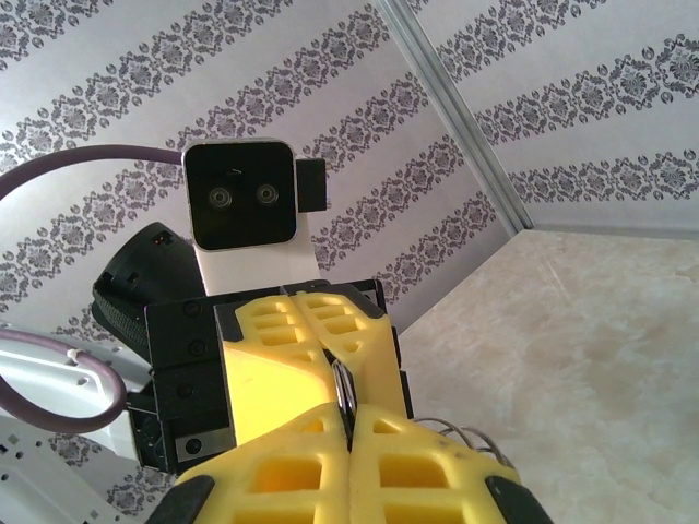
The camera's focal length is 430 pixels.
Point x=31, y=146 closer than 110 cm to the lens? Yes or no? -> yes
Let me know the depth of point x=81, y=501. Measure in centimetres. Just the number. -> 40.3
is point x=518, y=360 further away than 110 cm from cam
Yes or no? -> no
